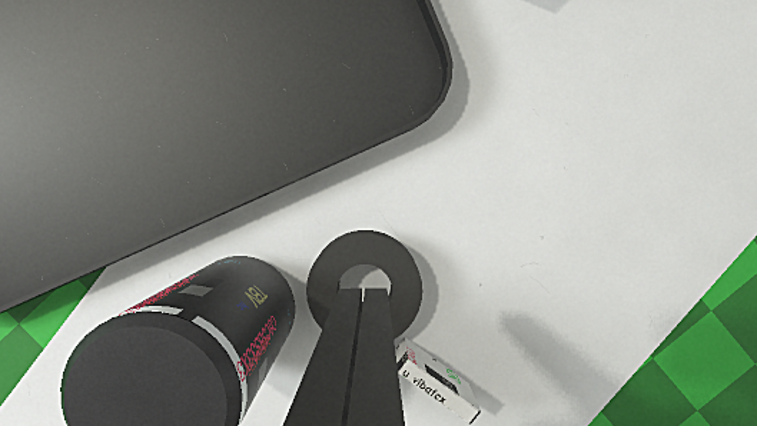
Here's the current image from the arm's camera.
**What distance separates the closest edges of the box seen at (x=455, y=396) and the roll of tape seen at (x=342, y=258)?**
approximately 8 mm

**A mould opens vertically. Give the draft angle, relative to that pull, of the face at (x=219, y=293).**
approximately 0°

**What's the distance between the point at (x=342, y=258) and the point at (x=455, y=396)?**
approximately 100 mm

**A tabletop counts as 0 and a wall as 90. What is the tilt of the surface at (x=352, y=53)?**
approximately 0°

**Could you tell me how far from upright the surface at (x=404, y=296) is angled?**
approximately 90°

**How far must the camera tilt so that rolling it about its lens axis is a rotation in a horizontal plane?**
approximately 5°

